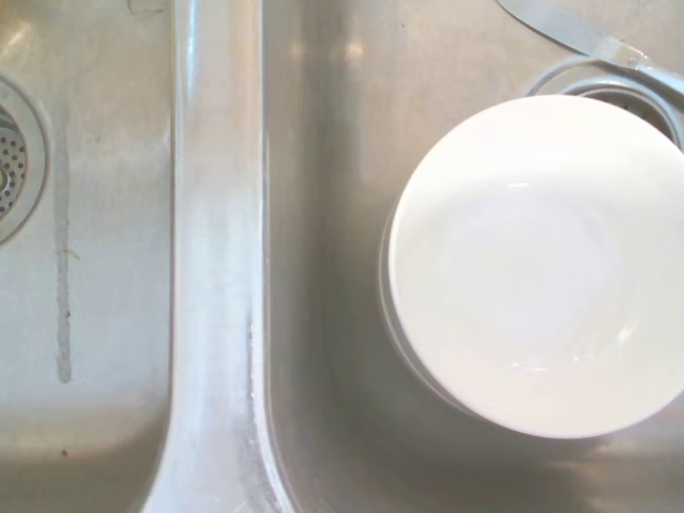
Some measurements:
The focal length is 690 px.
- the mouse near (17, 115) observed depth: mouse not visible
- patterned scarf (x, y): not in the image
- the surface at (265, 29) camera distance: 22.6 cm
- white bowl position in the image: (549, 266)
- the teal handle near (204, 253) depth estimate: not visible
